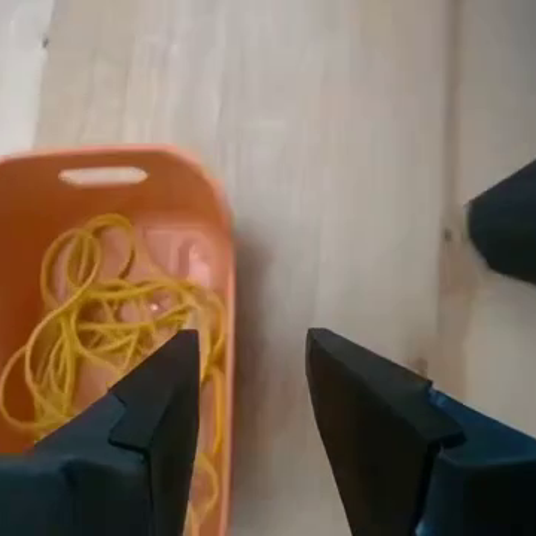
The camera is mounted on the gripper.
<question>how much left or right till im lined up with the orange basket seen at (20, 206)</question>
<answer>Left 3.3 inches.</answer>
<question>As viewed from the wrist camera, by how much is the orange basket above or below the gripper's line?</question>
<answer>Up 0.6 inches.</answer>
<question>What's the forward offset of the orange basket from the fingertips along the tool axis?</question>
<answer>Approx. 3.7 inches.</answer>
